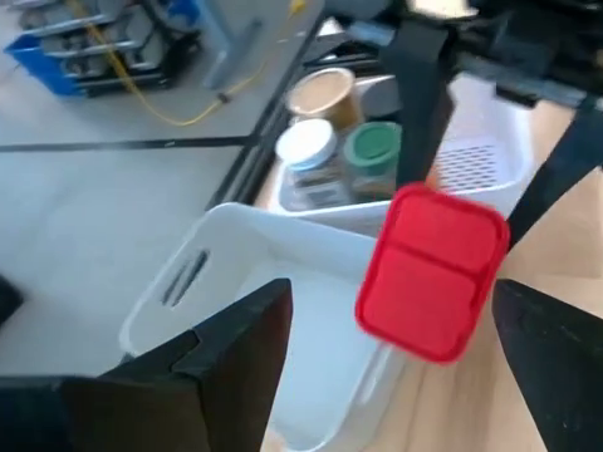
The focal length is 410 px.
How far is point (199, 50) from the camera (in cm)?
286.7
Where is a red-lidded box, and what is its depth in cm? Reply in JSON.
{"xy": [444, 240], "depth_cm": 15.4}
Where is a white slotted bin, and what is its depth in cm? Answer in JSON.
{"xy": [256, 246], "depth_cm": 38.3}
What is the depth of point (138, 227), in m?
1.95
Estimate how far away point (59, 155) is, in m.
2.65
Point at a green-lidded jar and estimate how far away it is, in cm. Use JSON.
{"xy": [373, 139], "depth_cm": 28.6}
